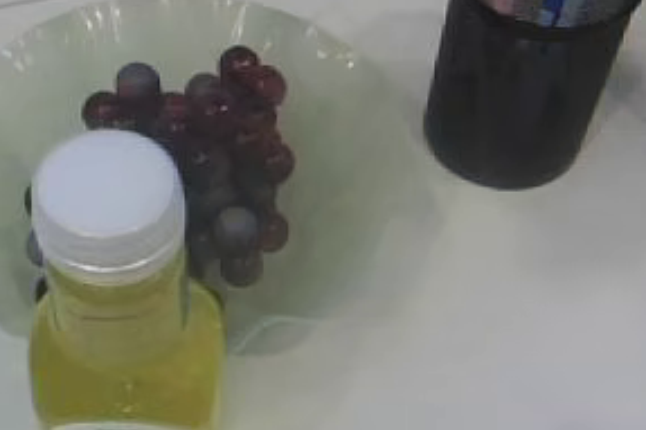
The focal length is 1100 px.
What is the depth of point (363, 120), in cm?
52.1
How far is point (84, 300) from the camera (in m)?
0.302
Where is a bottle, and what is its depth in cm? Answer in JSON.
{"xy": [124, 381], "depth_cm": 32.7}
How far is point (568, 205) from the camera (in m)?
0.547
